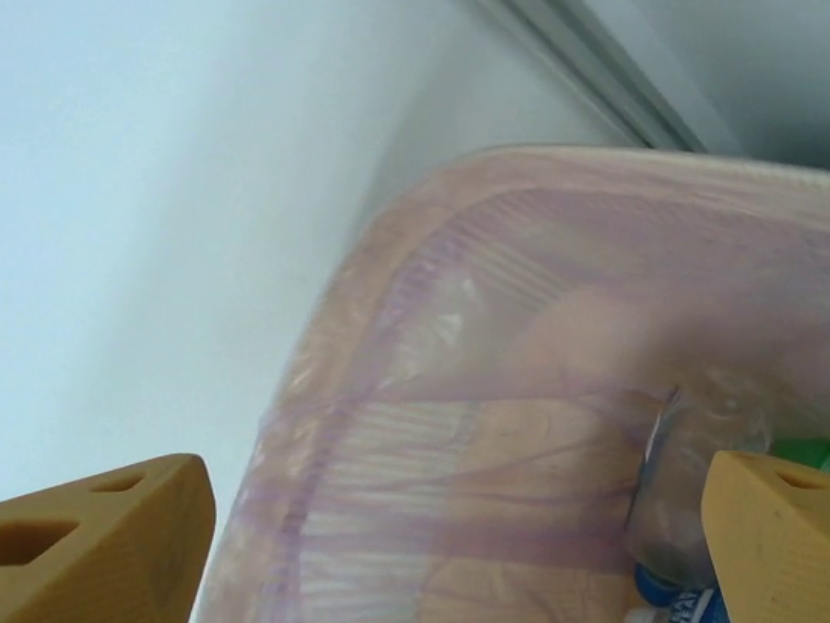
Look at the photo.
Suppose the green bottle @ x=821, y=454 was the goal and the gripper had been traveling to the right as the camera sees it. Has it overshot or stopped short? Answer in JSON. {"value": "stopped short"}
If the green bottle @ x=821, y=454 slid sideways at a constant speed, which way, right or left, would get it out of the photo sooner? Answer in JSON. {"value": "right"}
